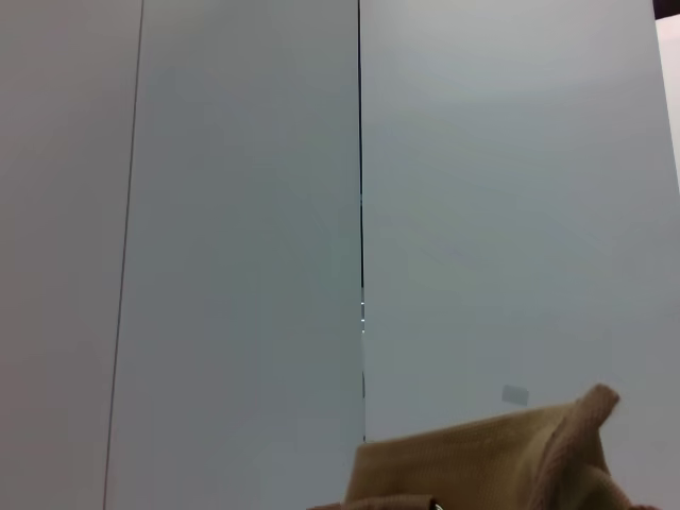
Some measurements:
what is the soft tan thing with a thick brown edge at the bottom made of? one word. fabric
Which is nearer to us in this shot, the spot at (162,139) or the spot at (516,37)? The spot at (162,139).
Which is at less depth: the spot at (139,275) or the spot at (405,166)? The spot at (139,275).
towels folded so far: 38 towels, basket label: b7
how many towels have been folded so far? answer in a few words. 38 towels
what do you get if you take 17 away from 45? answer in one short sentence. 45 minus 17 is 28.
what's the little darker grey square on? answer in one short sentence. it's on the pale panel to the right of the dark gap.
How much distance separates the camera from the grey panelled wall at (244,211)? Approximately 0.746 m.
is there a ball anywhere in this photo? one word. no
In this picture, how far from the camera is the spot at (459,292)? Approximately 0.867 m.
